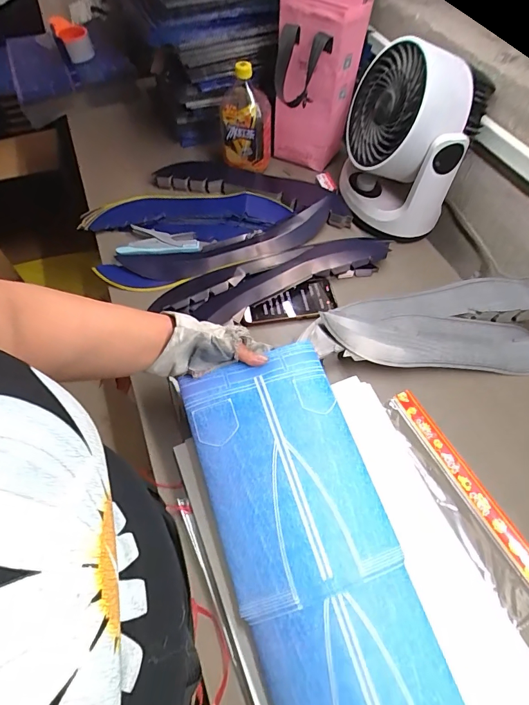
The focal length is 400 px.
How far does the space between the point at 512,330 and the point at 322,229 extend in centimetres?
38.8

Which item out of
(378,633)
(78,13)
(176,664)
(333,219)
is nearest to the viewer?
(176,664)

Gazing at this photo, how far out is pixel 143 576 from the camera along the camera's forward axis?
0.27 m

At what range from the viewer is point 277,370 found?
1.727ft

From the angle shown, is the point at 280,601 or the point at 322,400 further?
the point at 322,400

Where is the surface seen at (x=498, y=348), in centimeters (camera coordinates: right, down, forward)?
(36.8, -0.6, 62.8)

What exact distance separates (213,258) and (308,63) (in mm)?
413

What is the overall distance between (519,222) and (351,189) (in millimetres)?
316

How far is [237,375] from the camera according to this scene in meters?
0.53

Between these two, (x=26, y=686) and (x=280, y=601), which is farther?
(x=280, y=601)

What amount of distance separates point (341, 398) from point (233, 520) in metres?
0.24

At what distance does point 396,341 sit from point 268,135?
55.1 centimetres

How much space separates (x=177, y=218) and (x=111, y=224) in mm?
130

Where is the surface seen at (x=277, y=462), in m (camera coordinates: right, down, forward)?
(0.015, 0.128, 0.465)

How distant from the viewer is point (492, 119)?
67.3 cm

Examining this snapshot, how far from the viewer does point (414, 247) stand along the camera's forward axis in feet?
2.62

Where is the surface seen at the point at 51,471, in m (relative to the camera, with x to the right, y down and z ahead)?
(-0.092, 0.051, 0.172)

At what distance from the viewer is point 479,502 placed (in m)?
0.52

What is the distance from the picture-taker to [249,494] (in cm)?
45.2

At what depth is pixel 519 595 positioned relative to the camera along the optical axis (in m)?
0.47

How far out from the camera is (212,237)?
77.9cm

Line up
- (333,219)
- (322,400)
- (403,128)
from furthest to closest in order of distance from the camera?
(333,219) → (403,128) → (322,400)
